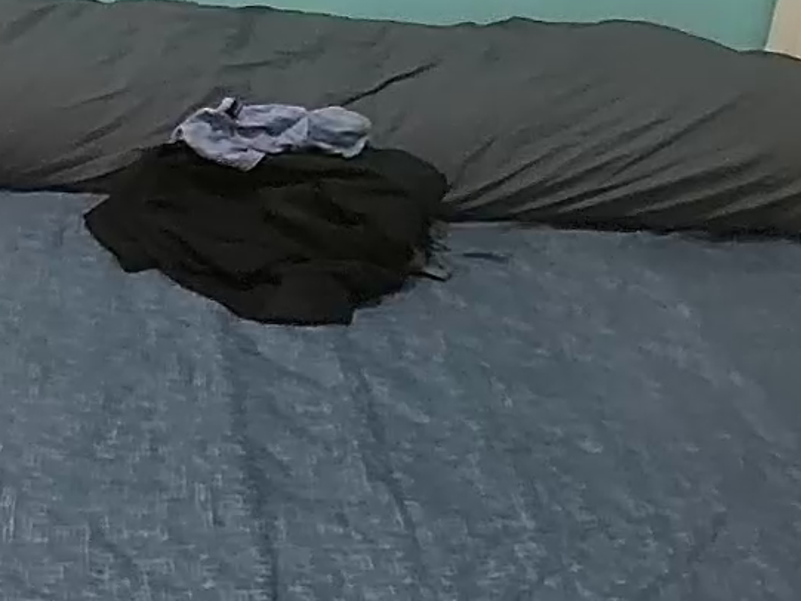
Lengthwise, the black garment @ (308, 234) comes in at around 35.7 centimetres.
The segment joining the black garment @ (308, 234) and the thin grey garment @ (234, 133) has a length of 14.0 centimetres.
